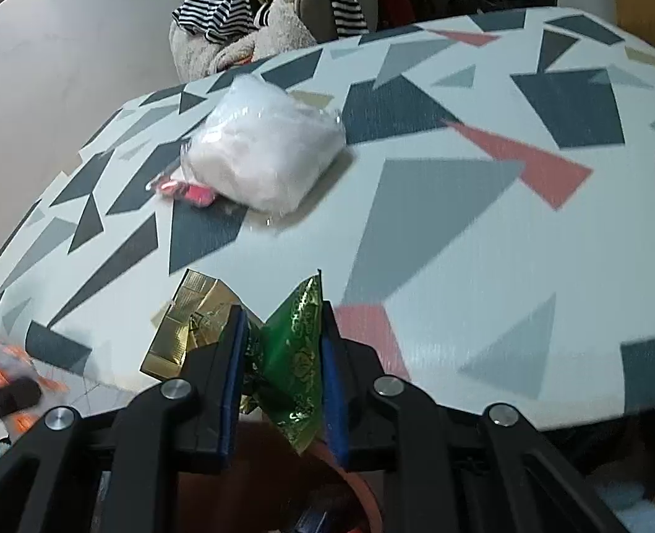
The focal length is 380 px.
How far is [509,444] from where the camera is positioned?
63mm

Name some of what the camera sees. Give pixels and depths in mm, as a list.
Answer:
- bin (363, 501): 271 mm
- foil wrapper (295, 353): 110 mm

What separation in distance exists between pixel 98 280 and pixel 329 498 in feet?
1.22

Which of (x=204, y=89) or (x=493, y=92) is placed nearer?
(x=493, y=92)

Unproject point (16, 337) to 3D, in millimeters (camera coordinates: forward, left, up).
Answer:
(291, 314, -86)

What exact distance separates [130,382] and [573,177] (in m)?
0.33

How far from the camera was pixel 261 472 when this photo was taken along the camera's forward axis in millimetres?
413

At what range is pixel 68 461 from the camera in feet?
0.17

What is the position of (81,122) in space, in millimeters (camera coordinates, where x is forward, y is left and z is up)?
(991, 801, 460)

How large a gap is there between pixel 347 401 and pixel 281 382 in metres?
0.04

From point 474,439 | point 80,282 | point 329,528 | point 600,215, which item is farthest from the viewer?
point 329,528

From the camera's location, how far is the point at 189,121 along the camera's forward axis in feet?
1.64

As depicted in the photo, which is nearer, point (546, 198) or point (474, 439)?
point (474, 439)

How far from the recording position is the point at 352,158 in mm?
305

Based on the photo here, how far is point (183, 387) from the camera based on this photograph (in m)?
0.08

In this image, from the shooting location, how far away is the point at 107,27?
34.48 inches

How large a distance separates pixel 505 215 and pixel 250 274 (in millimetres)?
169

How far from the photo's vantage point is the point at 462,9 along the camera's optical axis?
0.74 m
